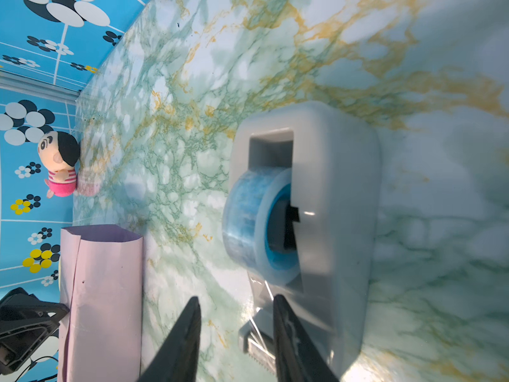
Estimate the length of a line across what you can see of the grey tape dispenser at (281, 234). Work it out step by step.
Physical size ≈ 7.0 cm
Endpoints: (222, 227), (373, 245)
Size in the image = √((373 - 222)² + (245 - 227)²) = 152 px
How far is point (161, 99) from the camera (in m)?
0.26
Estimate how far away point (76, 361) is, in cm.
23.8
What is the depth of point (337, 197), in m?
0.08
